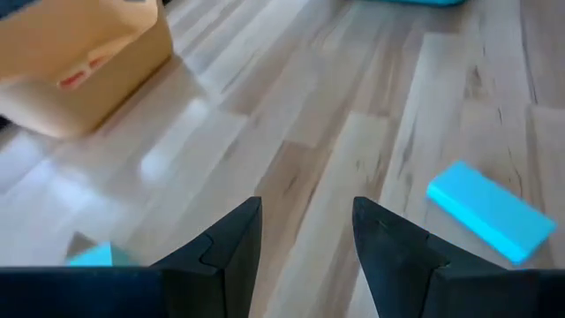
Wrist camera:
I need to line up with the teal block at x=497, y=215. How far sideways? [centimeters]
Answer:
Right: 11.2 centimetres.
Robot self-check: advance 2 centimetres in gripper direction; still short of the teal block at x=497, y=215? Write 1 for yes and 0 for no.
Answer:
1
Am I supposed to move up or down in my camera frame to point at the teal block at x=497, y=215?
Answer:
Down.
